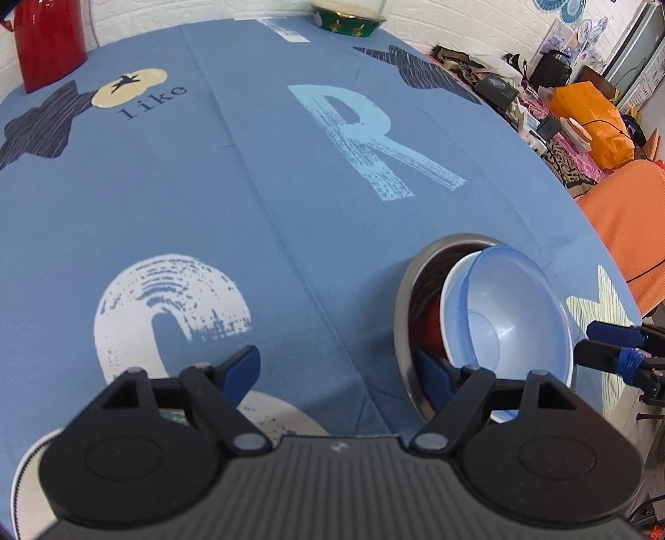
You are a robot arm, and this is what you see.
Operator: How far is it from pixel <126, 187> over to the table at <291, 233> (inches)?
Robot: About 5.7 inches
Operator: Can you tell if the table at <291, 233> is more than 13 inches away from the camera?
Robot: No
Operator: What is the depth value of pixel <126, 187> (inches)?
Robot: About 7.7 inches
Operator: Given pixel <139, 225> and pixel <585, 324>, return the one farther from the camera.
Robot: Pixel <585, 324>
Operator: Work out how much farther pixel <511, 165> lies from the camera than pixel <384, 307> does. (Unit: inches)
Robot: About 5.9 inches
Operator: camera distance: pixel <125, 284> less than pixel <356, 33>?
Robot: Yes
